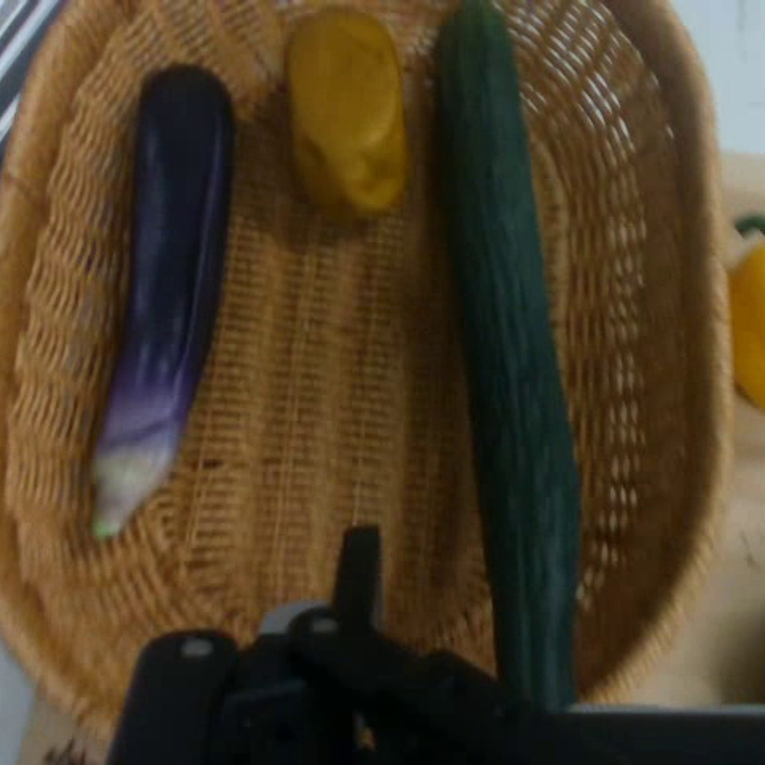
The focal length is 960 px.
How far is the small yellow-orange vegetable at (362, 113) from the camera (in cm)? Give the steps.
Actual size ≈ 4.5 cm
Edges: (291, 119), (403, 110)
Size in pixels = √((403 − 291)² + (119 − 110)²) = 112 px
Depth = focal length × actual size / size in pixels = 960 × 4.5 / 112 = 38.6 cm
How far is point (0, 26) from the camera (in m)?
0.441
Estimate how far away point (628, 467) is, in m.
0.363
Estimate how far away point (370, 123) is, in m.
0.378
